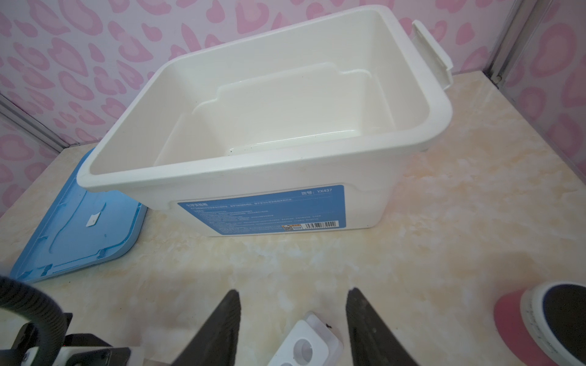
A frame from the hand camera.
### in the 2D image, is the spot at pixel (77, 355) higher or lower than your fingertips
In the 2D image, the spot at pixel (77, 355) appears lower than the fingertips.

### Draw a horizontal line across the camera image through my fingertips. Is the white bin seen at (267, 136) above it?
Yes.

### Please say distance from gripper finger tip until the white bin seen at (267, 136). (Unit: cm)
34.3 centimeters from the fingertips.

